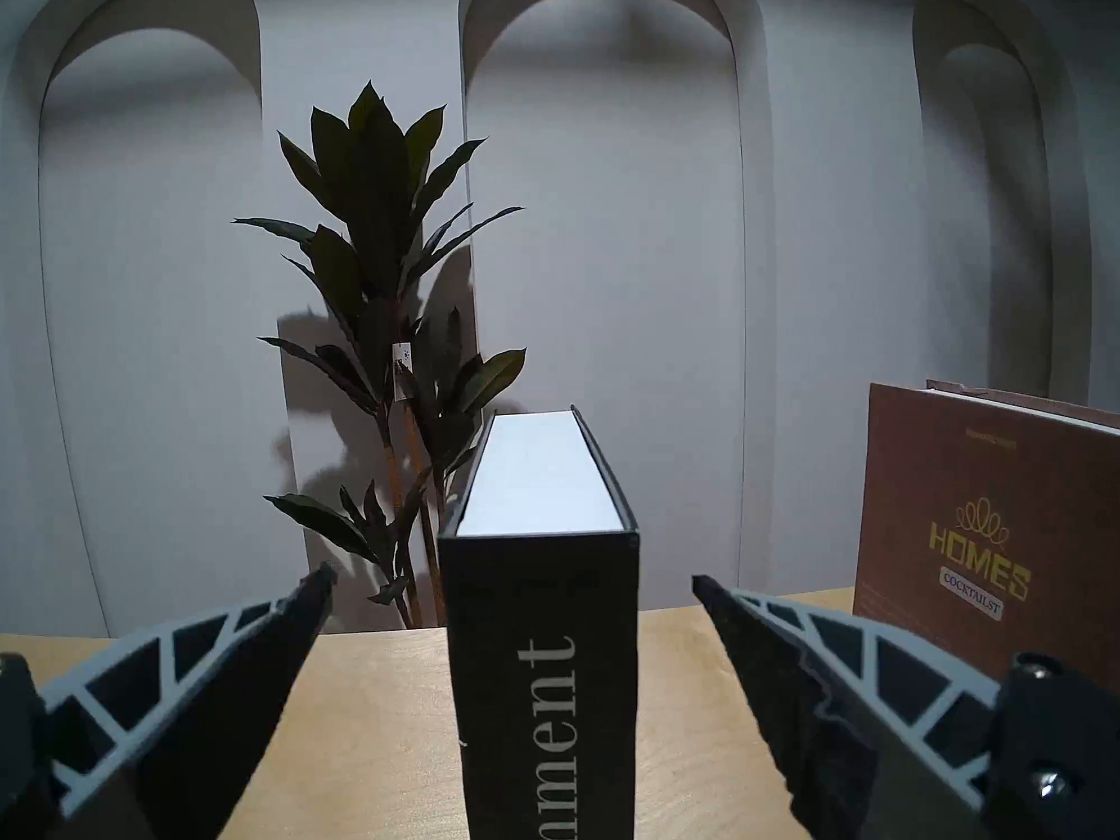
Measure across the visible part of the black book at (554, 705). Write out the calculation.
Physical size ≈ 3.8 cm
Edge pixels: (455, 705), (636, 705)
Size in pixels = 636 − 455 = 181 px
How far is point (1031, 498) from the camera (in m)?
0.185
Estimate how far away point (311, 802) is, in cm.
34.6
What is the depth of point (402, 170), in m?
1.019
